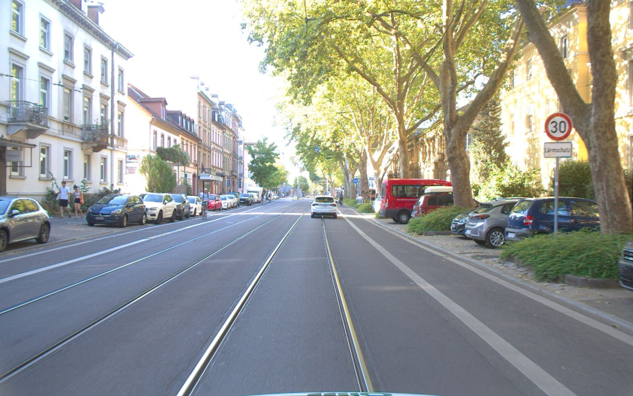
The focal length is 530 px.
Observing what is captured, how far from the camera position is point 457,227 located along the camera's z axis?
20.3 metres

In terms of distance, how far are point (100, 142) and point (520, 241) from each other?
30743 millimetres

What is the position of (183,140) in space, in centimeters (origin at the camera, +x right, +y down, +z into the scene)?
(-1658, -616, 6362)

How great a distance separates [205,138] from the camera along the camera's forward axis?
3089 inches

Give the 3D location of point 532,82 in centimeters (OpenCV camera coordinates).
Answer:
(1627, -825, 4105)

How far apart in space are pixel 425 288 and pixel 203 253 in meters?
6.97

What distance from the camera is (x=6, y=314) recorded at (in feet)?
22.7

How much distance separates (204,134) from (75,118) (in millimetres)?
44501

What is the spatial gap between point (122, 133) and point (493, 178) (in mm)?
28645

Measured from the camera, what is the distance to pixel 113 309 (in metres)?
7.15

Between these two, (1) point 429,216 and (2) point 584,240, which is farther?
(1) point 429,216

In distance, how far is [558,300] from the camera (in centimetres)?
868

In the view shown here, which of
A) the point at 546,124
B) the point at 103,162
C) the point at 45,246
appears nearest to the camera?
the point at 546,124

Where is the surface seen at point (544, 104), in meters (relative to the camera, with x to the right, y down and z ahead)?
(16.40, -6.33, 39.13)

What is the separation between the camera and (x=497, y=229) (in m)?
16.6

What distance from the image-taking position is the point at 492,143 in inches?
1617

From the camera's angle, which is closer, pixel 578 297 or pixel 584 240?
pixel 578 297

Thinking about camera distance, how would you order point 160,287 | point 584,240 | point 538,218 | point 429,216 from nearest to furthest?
point 160,287 < point 584,240 < point 538,218 < point 429,216

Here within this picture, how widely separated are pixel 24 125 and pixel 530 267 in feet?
80.7

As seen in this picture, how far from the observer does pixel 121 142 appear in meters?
42.0

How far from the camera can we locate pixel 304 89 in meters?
33.0

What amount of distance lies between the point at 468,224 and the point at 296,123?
48.2 meters
